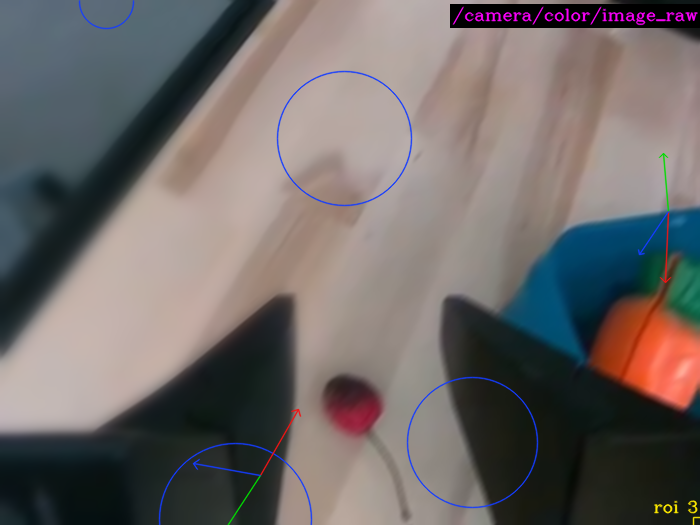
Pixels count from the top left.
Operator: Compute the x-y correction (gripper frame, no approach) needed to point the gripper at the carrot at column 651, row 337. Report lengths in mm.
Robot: 107 mm to the right, 50 mm down
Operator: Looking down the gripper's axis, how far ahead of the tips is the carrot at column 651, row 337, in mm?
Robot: 71 mm
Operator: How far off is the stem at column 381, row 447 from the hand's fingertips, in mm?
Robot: 119 mm
